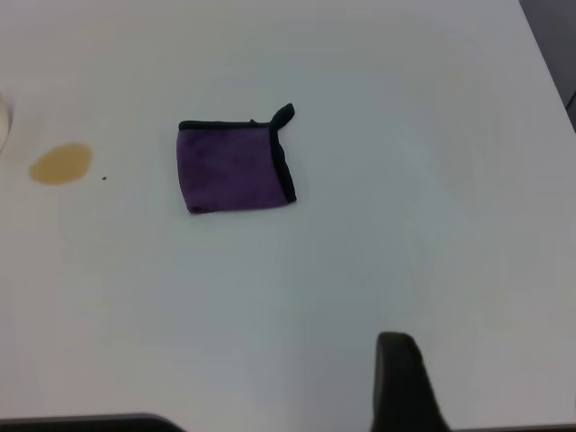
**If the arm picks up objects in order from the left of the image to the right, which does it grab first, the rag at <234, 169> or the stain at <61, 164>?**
the stain

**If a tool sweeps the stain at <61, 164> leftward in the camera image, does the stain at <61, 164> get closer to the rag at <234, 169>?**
no

